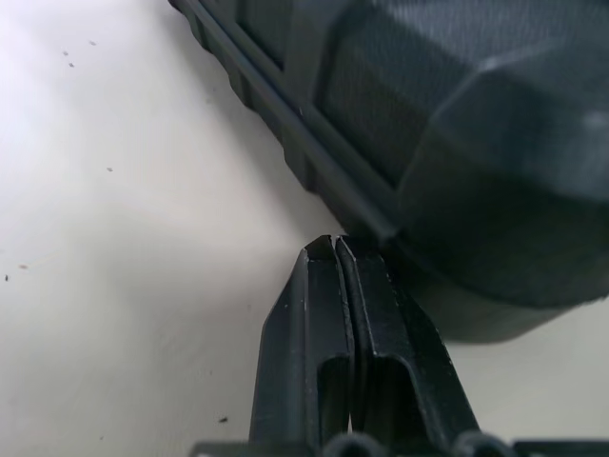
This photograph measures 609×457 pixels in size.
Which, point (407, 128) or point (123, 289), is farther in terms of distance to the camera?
point (123, 289)

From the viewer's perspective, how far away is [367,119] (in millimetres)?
71

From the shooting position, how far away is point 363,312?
2.50 inches

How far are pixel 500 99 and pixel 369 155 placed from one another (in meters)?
0.025

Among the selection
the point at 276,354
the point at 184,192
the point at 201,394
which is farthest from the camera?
the point at 184,192

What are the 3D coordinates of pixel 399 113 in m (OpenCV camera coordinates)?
(0.016, -0.020, 0.065)

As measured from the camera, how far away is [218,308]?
0.096m

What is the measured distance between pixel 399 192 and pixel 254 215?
0.053m

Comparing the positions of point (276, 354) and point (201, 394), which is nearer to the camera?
point (276, 354)

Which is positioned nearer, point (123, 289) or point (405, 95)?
point (405, 95)

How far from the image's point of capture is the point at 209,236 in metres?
0.107

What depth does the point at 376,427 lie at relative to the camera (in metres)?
0.064

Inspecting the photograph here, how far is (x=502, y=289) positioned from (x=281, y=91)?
2.79 inches

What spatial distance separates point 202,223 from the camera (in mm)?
110

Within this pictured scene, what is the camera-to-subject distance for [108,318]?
0.305 ft

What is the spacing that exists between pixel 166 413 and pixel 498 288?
0.241 feet

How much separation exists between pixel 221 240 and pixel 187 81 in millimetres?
80

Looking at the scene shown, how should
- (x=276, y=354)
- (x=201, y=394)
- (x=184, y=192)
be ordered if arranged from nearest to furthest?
(x=276, y=354) → (x=201, y=394) → (x=184, y=192)

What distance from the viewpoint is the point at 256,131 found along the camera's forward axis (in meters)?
0.135

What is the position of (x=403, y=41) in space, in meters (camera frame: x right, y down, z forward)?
(0.017, -0.032, 0.063)

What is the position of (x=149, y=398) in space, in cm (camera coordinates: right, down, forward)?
(-3.5, 3.8, 8.4)

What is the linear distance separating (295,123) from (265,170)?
1.29 inches

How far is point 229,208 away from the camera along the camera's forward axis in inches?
4.46
